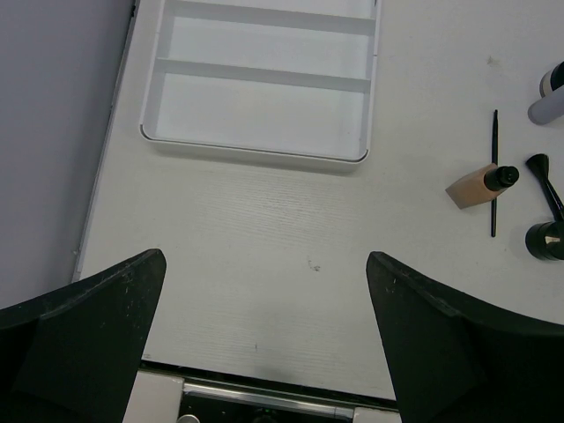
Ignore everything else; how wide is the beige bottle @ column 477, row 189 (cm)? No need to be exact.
3 centimetres
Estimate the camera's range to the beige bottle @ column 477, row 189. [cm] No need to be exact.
36 centimetres
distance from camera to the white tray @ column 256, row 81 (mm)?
439 millimetres
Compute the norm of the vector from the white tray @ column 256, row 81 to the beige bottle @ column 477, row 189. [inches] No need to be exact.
11 inches
